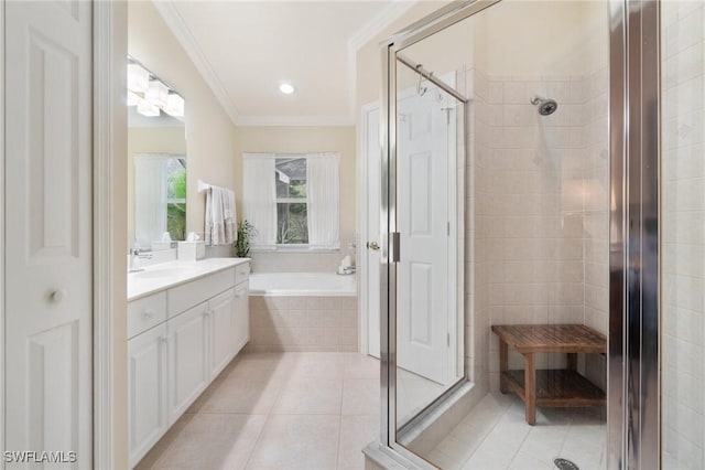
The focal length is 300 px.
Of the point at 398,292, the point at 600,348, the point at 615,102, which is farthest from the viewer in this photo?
the point at 398,292

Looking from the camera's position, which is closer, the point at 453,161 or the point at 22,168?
the point at 22,168

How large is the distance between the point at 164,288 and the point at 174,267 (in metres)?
0.81

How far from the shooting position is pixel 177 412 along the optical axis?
1471mm

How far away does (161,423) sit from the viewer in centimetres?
135

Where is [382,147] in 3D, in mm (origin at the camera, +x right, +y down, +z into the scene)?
(138, -399, 1368)

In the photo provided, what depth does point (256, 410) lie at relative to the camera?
68.7 inches

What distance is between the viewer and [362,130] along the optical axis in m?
2.50

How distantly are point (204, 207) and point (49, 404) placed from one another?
91.8 inches

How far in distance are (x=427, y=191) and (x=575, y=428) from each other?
126 cm

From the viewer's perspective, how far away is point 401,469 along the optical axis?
1.14m

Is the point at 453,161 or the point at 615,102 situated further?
the point at 453,161

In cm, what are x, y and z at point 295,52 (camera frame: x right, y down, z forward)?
(-48, -156, 256)

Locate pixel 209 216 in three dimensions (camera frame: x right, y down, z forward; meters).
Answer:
(-1.39, -0.18, 2.93)

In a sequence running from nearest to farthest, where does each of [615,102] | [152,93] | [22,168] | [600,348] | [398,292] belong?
[22,168]
[615,102]
[600,348]
[398,292]
[152,93]

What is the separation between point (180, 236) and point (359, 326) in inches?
64.9

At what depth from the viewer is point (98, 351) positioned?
2.98 ft

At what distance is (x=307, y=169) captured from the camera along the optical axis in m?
3.86

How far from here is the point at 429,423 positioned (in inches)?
52.4

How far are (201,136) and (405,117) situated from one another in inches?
83.8

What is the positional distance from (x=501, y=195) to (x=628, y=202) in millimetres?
759

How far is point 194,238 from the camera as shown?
8.25 ft
